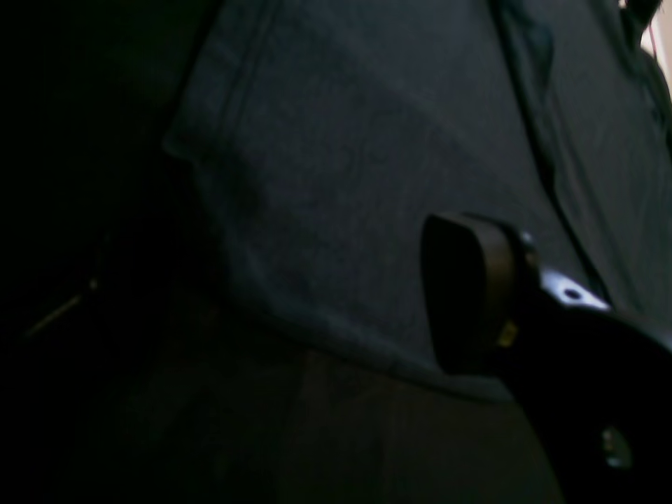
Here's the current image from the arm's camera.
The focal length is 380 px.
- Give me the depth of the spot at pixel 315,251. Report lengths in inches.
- about 5.4 inches
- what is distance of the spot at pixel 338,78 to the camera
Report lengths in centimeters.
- about 15.6 centimeters
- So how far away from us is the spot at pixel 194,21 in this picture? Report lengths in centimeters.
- about 11.8 centimeters
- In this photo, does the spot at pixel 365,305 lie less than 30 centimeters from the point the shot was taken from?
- yes
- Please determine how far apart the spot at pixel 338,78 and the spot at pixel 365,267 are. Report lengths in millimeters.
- about 78 millimeters
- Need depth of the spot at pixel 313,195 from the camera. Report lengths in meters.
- about 0.140 meters
